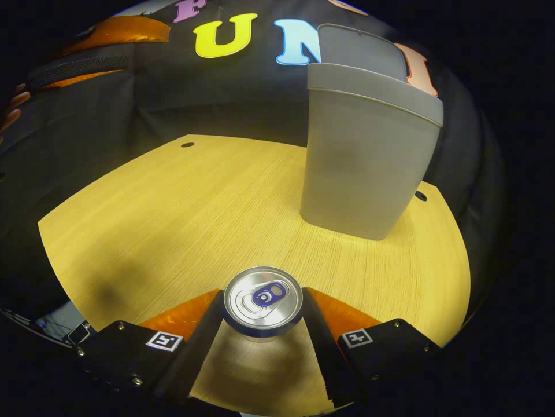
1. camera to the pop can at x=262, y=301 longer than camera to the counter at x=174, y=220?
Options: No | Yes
No
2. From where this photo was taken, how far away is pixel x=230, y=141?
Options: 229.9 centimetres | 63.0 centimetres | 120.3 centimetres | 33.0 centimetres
63.0 centimetres
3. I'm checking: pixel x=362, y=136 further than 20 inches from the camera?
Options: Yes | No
No
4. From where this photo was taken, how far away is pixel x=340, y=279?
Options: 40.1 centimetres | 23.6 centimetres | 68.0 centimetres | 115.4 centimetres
23.6 centimetres
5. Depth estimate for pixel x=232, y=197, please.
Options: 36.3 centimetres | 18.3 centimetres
36.3 centimetres
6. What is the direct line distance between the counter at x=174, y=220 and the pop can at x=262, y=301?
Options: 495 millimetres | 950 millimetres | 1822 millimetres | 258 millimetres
258 millimetres
